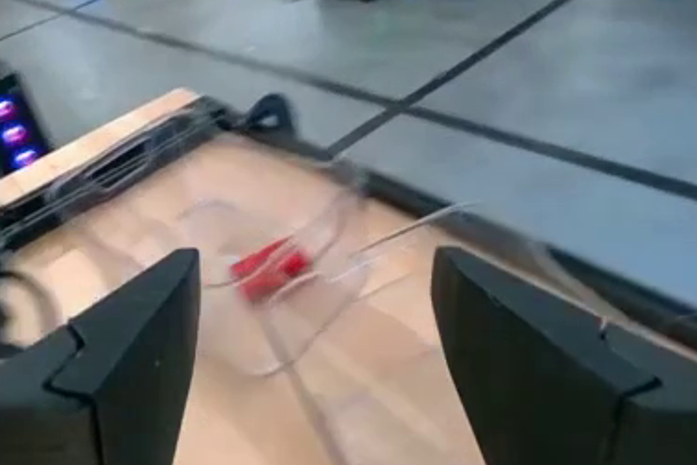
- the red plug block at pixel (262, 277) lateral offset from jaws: Left 1.5 cm.
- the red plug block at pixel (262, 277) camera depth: 51.4 cm.
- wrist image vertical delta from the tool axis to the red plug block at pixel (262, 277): Down 21.0 cm.
